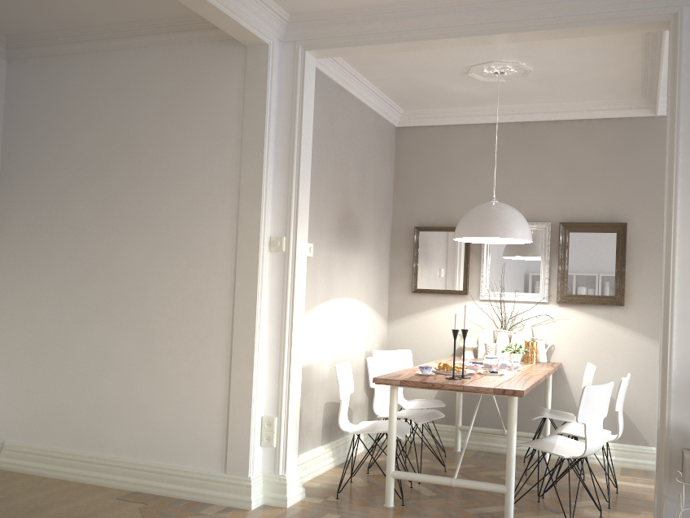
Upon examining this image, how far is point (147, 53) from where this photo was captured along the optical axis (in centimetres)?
448

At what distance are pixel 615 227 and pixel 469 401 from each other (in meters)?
1.80

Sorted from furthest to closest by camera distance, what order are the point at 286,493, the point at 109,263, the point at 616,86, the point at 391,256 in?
the point at 391,256, the point at 616,86, the point at 109,263, the point at 286,493

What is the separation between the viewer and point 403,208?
6168 mm

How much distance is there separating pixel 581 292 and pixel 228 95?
3094 mm

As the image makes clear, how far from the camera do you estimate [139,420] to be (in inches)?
171

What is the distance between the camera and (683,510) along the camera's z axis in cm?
302

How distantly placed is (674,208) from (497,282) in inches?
97.5

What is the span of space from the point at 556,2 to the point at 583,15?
0.15m

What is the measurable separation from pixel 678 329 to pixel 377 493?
205cm

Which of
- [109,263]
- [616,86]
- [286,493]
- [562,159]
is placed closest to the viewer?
[286,493]

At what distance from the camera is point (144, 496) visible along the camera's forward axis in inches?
164

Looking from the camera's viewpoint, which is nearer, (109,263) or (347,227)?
(109,263)

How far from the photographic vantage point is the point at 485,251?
585cm

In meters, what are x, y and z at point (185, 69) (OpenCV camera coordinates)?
(-0.95, -1.13, 4.37)

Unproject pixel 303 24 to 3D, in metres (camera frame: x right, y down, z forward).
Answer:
(-0.24, -1.34, 4.17)

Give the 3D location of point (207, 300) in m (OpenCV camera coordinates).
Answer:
(-0.79, 0.24, 4.21)

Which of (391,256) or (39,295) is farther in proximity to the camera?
(391,256)

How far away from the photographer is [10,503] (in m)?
3.96

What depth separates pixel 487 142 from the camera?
593 centimetres

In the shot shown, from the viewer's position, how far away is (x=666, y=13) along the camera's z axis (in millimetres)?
3469

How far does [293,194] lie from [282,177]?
127 mm

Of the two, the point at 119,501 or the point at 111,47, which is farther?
the point at 111,47
